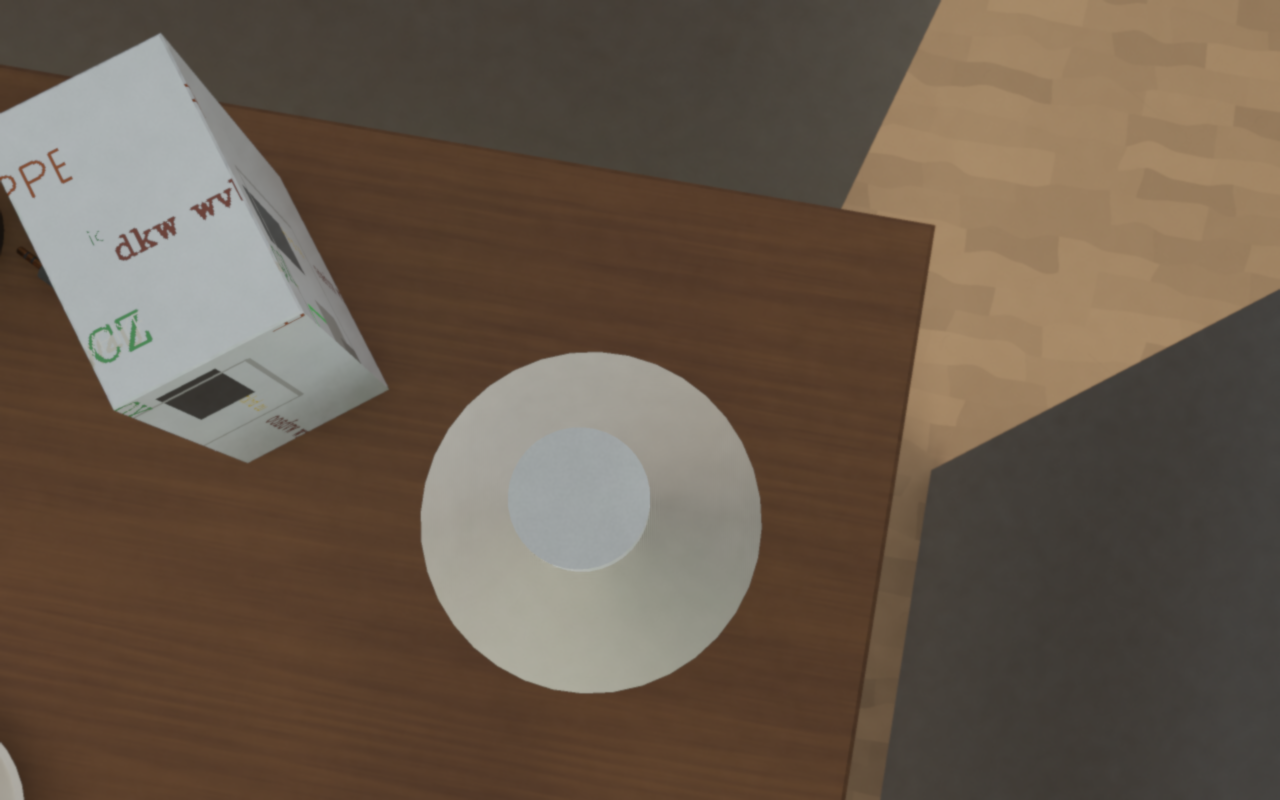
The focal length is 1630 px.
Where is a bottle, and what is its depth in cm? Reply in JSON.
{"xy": [591, 522], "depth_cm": 34.3}
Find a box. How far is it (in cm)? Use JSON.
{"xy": [181, 258], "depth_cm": 49.6}
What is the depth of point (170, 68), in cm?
50.4
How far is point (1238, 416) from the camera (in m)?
0.736
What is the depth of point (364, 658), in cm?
64.6
